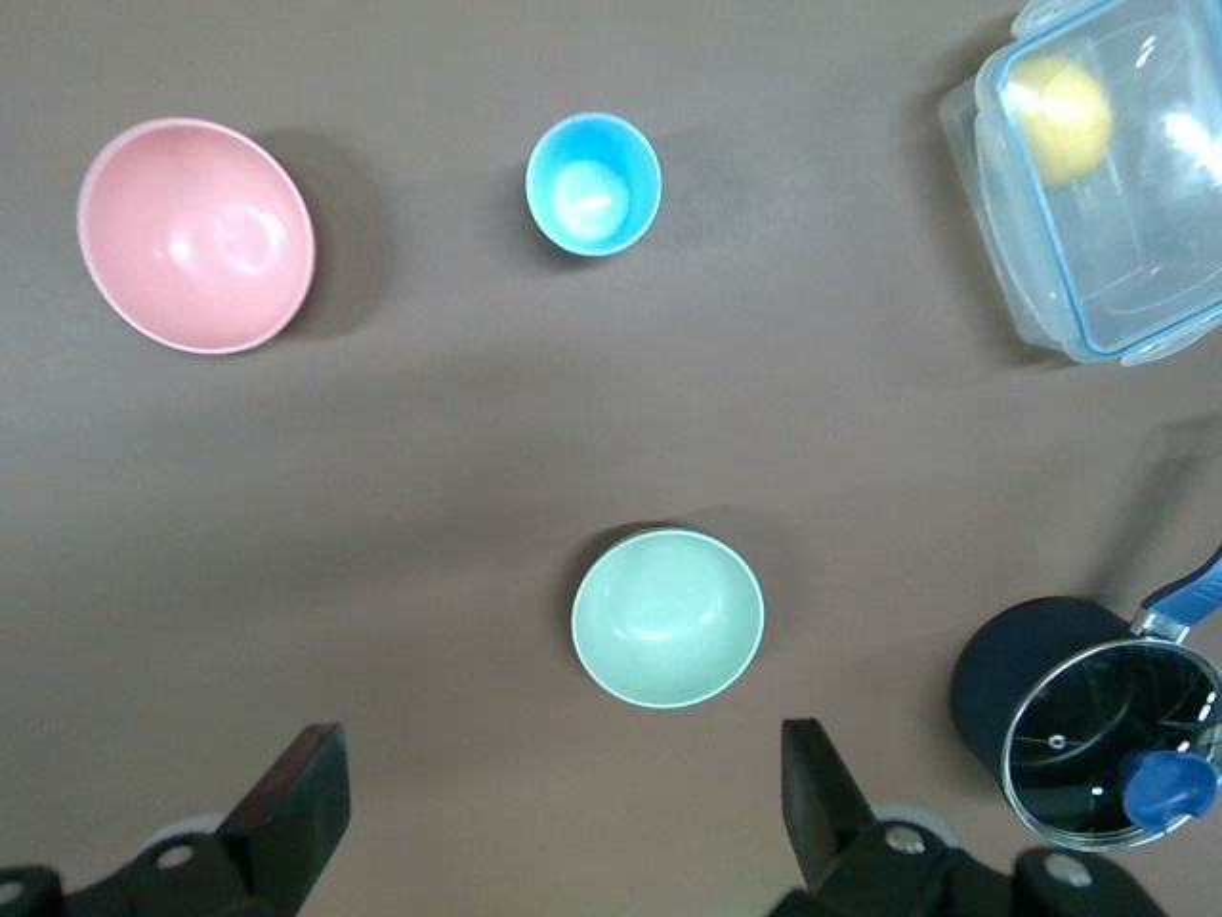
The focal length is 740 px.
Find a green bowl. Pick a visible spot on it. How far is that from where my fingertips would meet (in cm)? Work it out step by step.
Where the fingertips would meet: pixel (567, 730), depth: about 16.4 cm
Green bowl: pixel (669, 610), depth: about 56.3 cm
Forward = object depth - fingertip depth = 56.3 - 16.4 = 39.9 cm
Right of the fingertips: about 5.1 cm
Down from the fingertips: about 5.3 cm
Total distance = sqrt(forward^2 + right^2 + down^2) = sqrt(39.9^2 + 5.1^2 + 5.3^2) = 40.6 cm
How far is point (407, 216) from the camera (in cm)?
49.2
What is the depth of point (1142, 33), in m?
0.46
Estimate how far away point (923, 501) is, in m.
0.56
